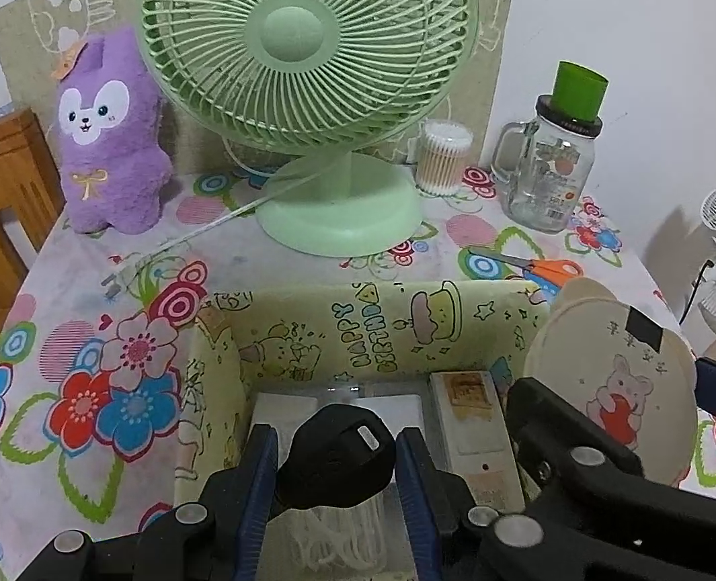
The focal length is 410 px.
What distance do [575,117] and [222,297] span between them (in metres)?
0.358

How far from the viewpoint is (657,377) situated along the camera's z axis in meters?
0.114

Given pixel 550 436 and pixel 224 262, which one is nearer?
pixel 550 436

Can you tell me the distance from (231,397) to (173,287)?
0.167 meters

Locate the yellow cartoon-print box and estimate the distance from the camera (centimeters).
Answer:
(328, 324), 23.0 centimeters

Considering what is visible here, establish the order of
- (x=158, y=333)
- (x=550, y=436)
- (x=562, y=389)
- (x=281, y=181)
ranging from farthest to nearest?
1. (x=281, y=181)
2. (x=158, y=333)
3. (x=562, y=389)
4. (x=550, y=436)

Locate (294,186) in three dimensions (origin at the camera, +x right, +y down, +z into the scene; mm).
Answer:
(-60, -102, 389)

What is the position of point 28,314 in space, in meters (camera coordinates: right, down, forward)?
(-0.323, 0.015, 0.313)

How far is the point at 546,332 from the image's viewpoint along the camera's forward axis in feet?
0.399

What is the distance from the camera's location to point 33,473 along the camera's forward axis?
213 millimetres

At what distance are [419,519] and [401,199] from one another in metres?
0.370

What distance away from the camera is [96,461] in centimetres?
23.0

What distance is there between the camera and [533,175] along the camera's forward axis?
393mm

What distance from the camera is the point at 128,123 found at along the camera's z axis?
333 mm

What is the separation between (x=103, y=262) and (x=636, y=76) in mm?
716

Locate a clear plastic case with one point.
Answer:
[338,532]

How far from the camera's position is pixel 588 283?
136 millimetres

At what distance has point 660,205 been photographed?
2.013 ft

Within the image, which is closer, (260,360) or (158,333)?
(260,360)
